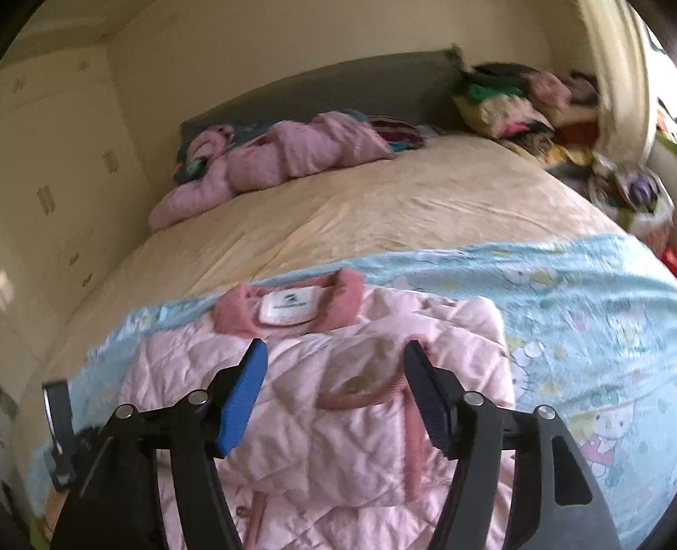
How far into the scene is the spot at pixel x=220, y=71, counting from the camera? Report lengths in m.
1.509 m
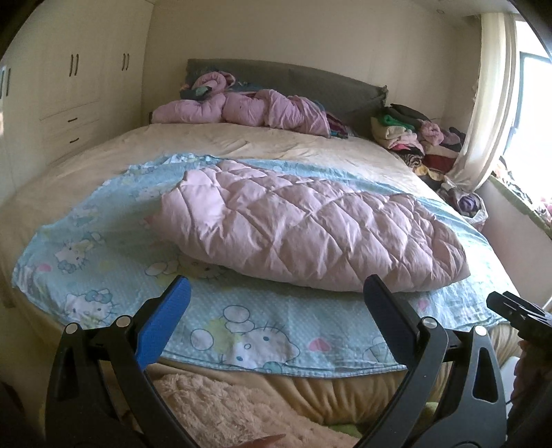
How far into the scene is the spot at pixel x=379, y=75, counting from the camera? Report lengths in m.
1.792 m
